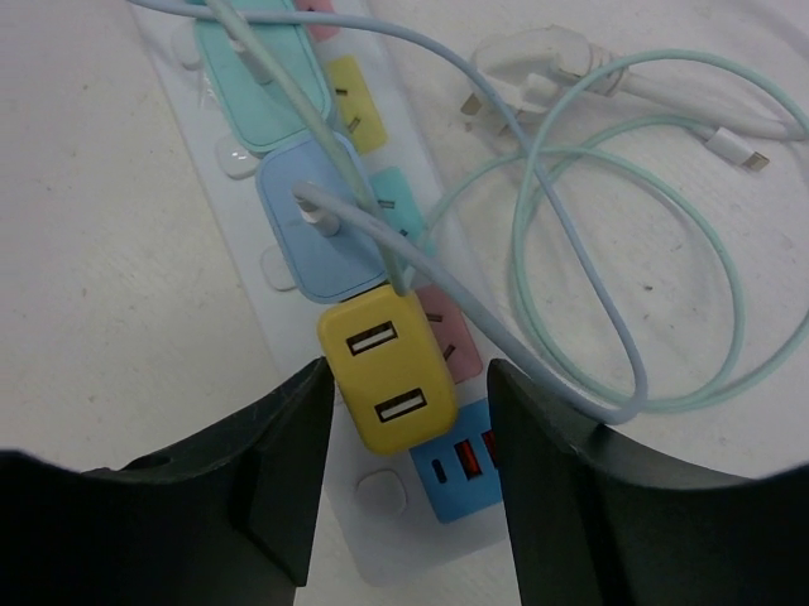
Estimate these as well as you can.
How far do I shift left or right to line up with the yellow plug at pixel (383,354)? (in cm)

Left by 0.6 centimeters

